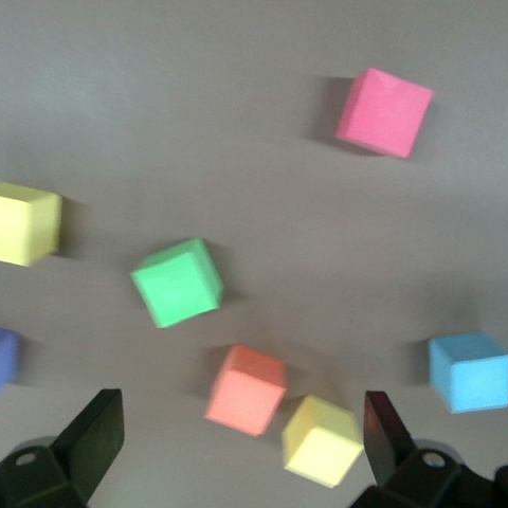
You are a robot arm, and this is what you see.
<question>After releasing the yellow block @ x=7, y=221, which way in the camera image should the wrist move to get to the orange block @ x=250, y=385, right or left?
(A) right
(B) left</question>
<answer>A</answer>
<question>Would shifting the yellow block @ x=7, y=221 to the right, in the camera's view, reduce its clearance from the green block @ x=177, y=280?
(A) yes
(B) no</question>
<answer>A</answer>
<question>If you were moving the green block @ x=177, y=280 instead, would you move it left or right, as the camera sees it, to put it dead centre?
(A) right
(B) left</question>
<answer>A</answer>
